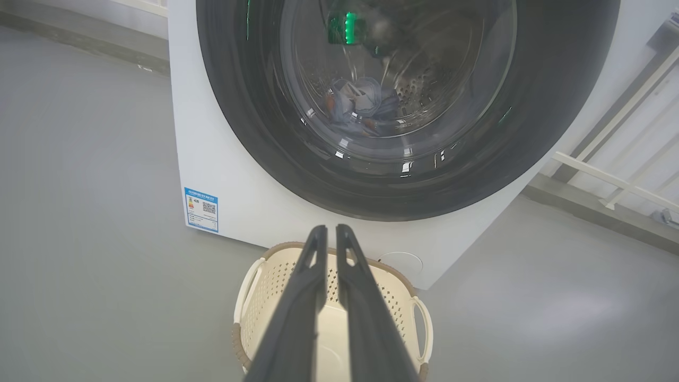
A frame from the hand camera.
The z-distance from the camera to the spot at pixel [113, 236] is 52.3 centimetres.
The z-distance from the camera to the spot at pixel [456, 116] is 38.7 centimetres.
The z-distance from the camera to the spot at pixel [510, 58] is 31.2 centimetres.
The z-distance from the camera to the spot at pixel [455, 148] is 38.3 centimetres.
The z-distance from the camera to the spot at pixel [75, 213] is 53.3 centimetres.
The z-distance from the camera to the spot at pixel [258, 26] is 32.1 centimetres.
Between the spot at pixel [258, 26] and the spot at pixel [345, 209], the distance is 29.1 centimetres.
